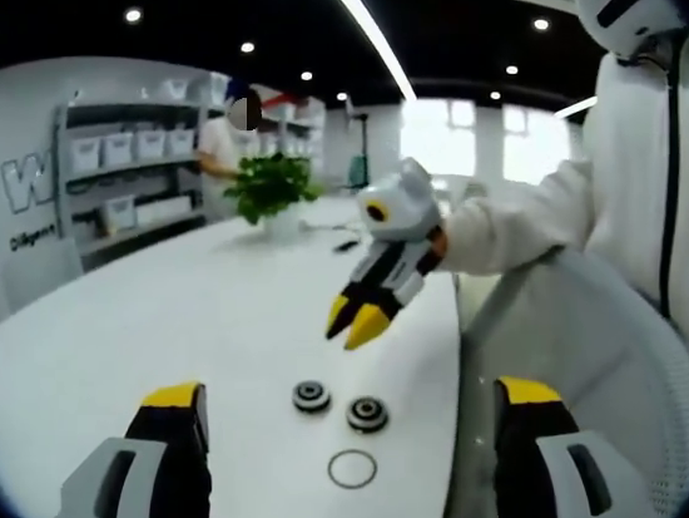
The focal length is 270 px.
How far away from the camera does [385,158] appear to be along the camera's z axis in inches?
193.90

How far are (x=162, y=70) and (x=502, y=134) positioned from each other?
215.95 inches

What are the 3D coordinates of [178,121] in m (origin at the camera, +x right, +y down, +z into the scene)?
(-1.752, -1.460, 2.137)

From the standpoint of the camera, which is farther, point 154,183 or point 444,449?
point 154,183

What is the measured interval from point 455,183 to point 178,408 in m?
5.133

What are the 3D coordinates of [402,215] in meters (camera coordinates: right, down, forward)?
(0.057, -0.043, 0.254)

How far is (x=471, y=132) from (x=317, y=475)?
5.392 meters

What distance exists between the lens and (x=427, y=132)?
453.8 centimetres

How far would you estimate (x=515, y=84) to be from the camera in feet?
10.263

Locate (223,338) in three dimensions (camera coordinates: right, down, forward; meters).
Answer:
(-0.194, 0.126, 0.383)

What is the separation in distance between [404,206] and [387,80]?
17.347 feet

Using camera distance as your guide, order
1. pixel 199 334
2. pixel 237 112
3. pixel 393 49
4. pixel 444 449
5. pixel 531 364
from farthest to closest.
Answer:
1. pixel 393 49
2. pixel 237 112
3. pixel 199 334
4. pixel 531 364
5. pixel 444 449

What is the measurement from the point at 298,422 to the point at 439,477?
0.155 metres

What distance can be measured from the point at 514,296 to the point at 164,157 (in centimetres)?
246.5

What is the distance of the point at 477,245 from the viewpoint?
11.81 inches

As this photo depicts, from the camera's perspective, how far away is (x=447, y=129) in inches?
172.94

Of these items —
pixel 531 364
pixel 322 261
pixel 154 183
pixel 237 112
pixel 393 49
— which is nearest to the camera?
pixel 531 364

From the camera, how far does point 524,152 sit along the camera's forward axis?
3.930m

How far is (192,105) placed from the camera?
1.875 meters

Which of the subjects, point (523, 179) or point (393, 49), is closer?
point (393, 49)

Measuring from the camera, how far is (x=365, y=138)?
2.178 meters

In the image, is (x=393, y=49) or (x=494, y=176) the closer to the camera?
(x=393, y=49)

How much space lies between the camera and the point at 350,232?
99.8 centimetres
